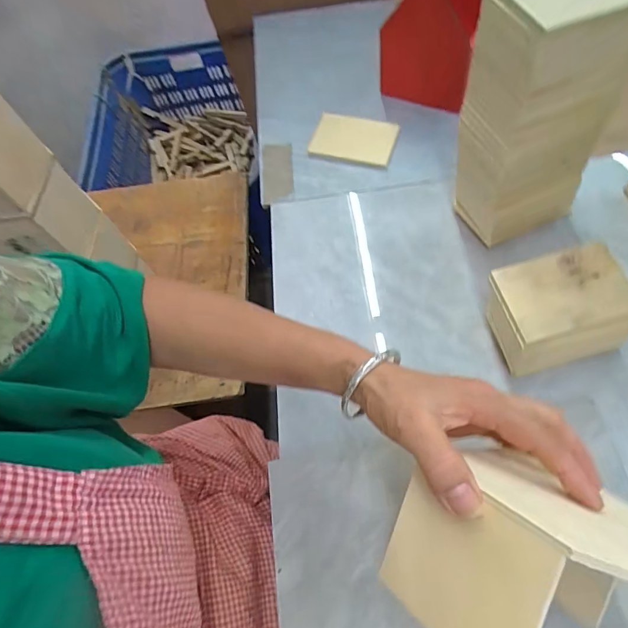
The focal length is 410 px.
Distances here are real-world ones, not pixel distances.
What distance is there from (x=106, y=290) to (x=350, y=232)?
284 millimetres

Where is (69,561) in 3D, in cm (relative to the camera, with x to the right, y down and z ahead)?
(-11.2, 11.6, 20.4)

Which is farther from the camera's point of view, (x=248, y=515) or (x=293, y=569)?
(x=248, y=515)

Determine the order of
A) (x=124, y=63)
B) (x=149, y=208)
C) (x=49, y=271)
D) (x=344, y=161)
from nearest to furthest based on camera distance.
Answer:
(x=49, y=271) → (x=344, y=161) → (x=149, y=208) → (x=124, y=63)

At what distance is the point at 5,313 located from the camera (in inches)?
8.93

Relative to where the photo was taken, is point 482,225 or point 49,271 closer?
point 49,271

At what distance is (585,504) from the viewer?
20.1cm

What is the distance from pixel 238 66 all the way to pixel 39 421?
79.5 centimetres

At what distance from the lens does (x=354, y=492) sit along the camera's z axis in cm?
34.7

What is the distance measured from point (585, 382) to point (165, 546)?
0.362 m

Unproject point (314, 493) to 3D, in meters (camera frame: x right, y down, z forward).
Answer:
(0.002, 0.155, 0.351)

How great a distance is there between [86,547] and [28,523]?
0.098 feet

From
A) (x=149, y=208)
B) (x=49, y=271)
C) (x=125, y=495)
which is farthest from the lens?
(x=149, y=208)

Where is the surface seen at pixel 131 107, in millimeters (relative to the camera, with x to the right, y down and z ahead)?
(-563, -651, 1420)

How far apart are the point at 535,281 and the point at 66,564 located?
368 mm

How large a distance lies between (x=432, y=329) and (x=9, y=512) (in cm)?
35.1

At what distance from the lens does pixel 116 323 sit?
295 millimetres

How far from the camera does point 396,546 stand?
0.723ft

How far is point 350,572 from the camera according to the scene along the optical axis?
0.319 meters

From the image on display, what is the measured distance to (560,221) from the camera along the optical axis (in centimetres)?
47.0

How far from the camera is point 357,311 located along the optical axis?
446 mm

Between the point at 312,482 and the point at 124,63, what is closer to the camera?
the point at 312,482

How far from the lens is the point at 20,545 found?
0.638 feet
